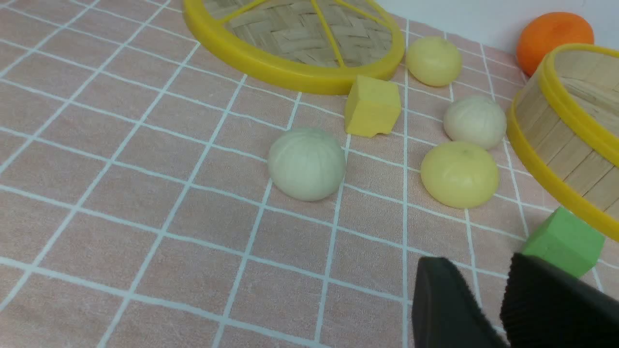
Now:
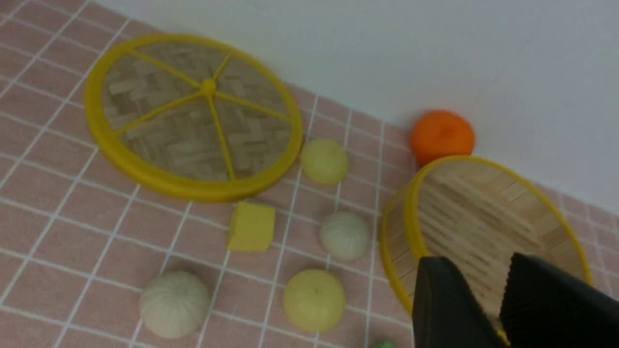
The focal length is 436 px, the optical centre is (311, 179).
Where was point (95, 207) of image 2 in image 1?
[204, 88]
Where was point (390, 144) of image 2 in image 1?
[494, 61]
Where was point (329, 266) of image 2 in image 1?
hidden
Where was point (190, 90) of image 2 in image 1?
out of view
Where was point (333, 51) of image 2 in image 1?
out of view
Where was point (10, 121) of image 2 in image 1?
[110, 16]
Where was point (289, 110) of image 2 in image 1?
[386, 20]
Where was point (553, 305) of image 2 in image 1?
on the gripper
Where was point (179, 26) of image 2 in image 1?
out of view
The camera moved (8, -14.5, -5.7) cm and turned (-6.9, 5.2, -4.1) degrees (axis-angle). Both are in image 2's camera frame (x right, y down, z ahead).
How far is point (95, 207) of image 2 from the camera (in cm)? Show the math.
Match in image 1: (204, 88)
Lens distortion: small
Corrected for the turn = (204, 88) rotated by (6.9, -5.2, 4.1) degrees = (166, 19)
Parallax in y = 19 − 207 = -188 px
Pixels from centre = 19 − 179 = -160 px
Depth = (focal length × move down − pixels from centre × move ahead) ÷ parallax = (436 × (-14.5) − (-160) × (-5.7)) ÷ (-188) = (-6322 − 912) ÷ (-188) = -7234 ÷ (-188) = 38.5 cm
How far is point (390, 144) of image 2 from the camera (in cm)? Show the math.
Match in image 1: (494, 61)
Lens distortion: small
Corrected for the turn = (494, 61) rotated by (6.9, -5.2, 4.1) degrees = (465, 20)
Parallax in y = 20 − 144 = -124 px
Pixels from centre = 20 − 179 = -159 px
Depth = (focal length × move down − pixels from centre × move ahead) ÷ parallax = (436 × (-14.5) − (-159) × (-5.7)) ÷ (-124) = (-6322 − 906.3) ÷ (-124) = -7228.3 ÷ (-124) = 58.3 cm
